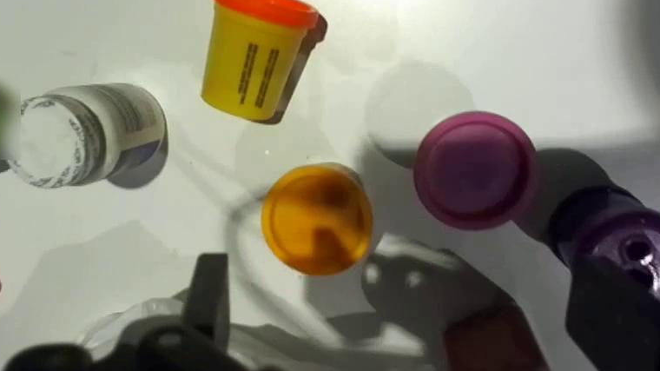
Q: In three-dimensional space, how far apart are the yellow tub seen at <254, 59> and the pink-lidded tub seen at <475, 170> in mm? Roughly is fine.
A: It's about 111 millimetres.
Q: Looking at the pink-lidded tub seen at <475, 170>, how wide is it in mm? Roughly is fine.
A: That'd be about 52 millimetres.
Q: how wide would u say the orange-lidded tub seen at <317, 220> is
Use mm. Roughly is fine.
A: Probably around 51 millimetres.
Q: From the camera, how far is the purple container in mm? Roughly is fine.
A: About 252 millimetres from the camera.
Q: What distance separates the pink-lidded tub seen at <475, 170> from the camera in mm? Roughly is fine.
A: Depth: 280 millimetres.
